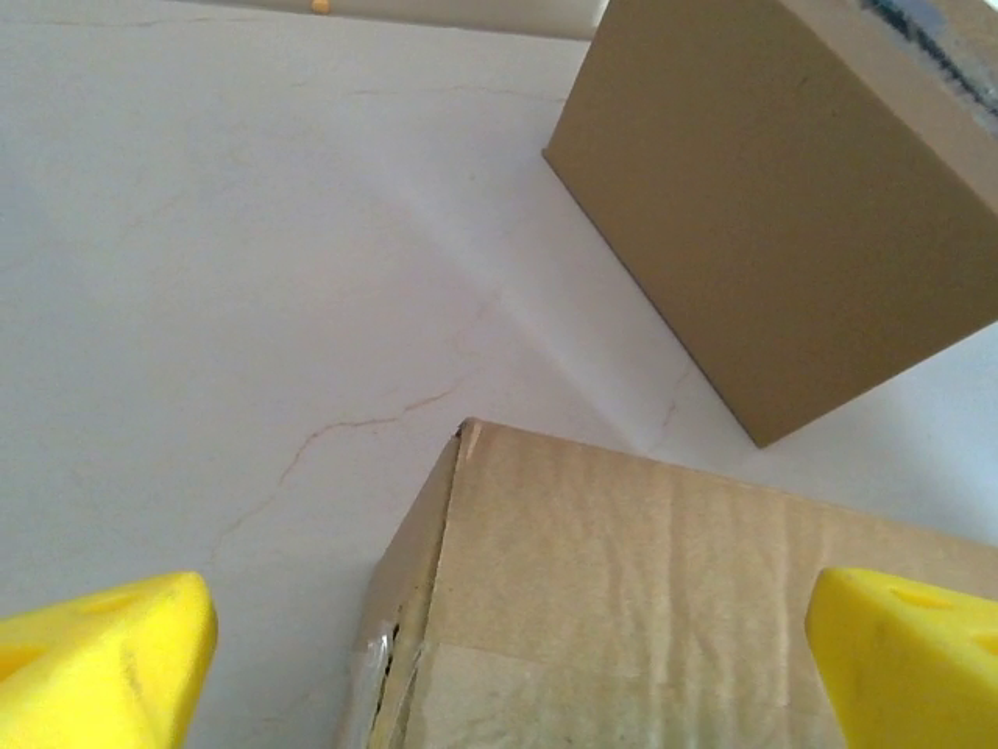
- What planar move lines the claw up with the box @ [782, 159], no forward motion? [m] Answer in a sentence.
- Move 0.119 m right and 0.041 m up.
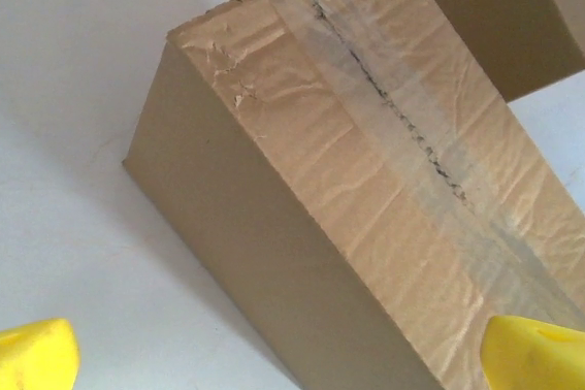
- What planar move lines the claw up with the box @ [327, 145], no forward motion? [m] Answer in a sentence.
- Move 0.019 m right and 0.020 m up.
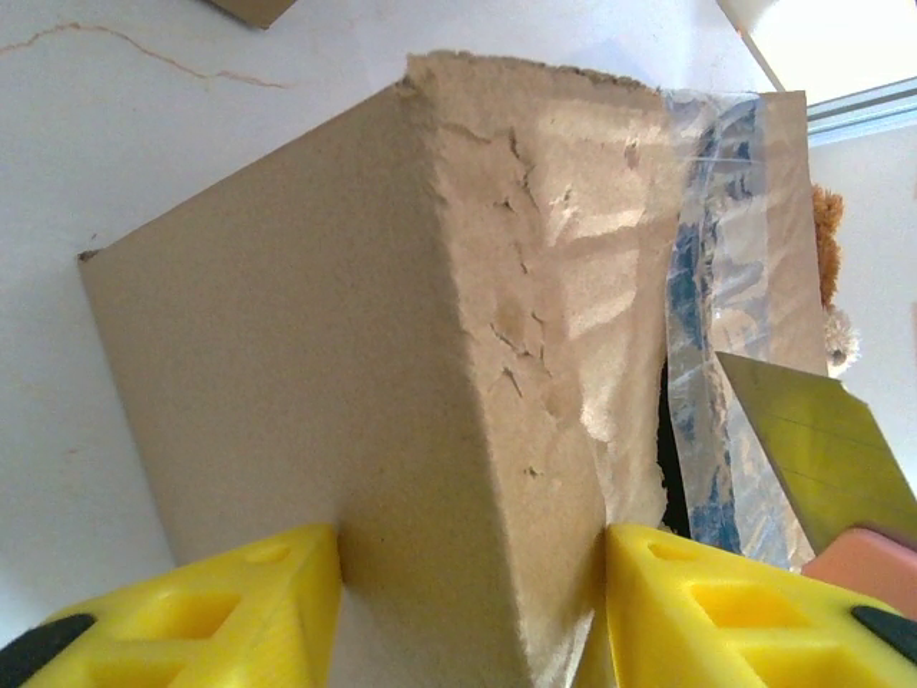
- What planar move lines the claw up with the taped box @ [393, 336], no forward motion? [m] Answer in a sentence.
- Move 0.010 m left and 0.041 m up.
